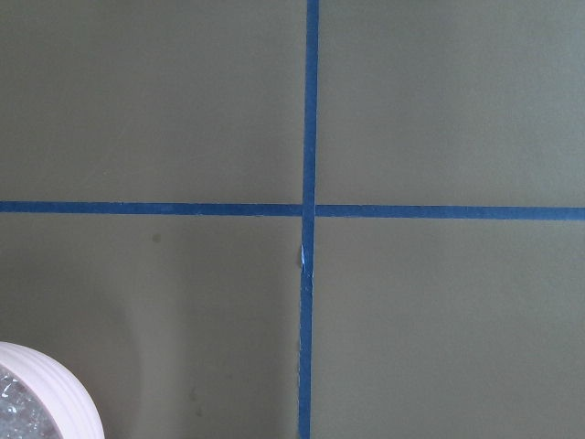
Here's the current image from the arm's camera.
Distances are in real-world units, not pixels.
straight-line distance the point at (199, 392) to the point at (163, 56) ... 29cm
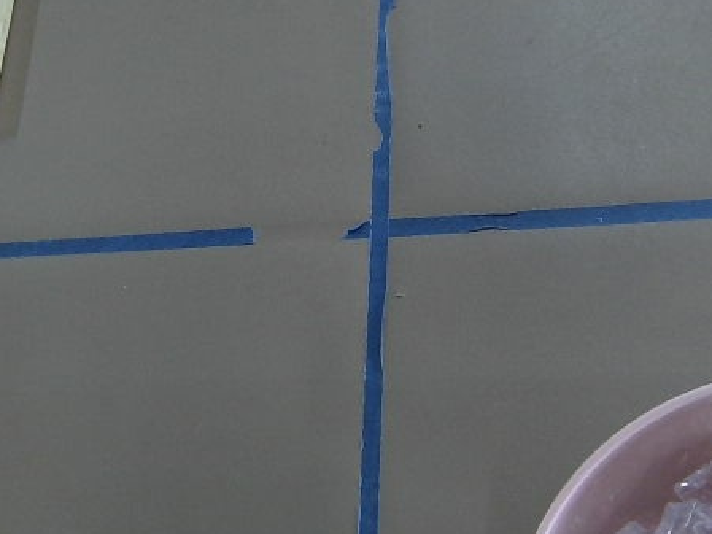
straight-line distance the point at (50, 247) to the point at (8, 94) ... 12cm
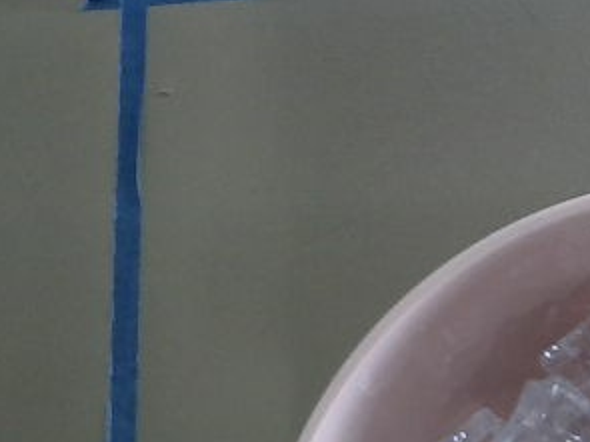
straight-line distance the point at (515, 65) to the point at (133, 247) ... 15cm
